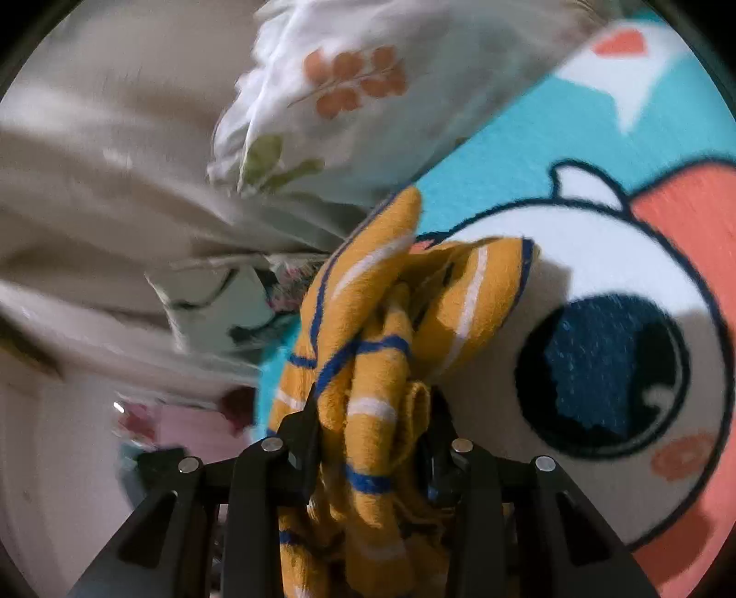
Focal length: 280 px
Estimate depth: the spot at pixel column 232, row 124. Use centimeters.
20.9
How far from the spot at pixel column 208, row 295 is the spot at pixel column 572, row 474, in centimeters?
47.8
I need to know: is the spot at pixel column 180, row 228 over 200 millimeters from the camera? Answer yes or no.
yes
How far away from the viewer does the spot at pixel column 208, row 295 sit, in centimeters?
39.8
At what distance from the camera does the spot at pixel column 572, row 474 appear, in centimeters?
10.1
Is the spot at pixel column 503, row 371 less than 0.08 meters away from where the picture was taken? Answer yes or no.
no
